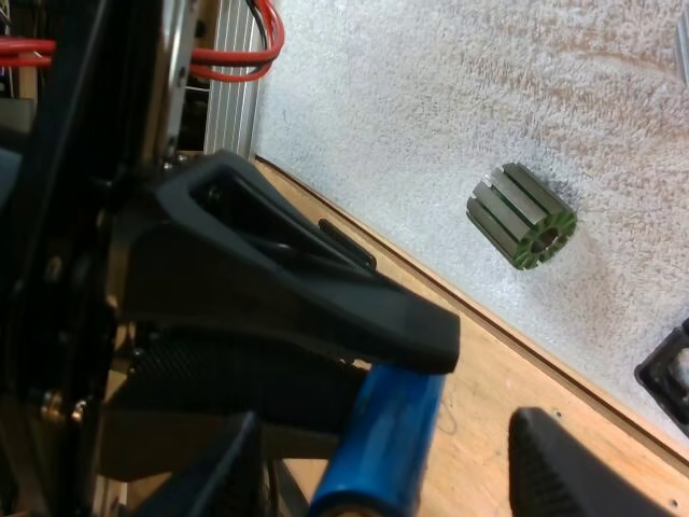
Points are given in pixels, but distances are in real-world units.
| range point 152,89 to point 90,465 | 10 centimeters. |
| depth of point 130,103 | 14 centimeters. |
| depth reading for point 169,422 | 15 centimeters. |
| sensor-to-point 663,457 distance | 31 centimeters. |
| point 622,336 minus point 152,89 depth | 18 centimeters. |
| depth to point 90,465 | 17 centimeters. |
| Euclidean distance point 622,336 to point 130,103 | 26 centimeters. |
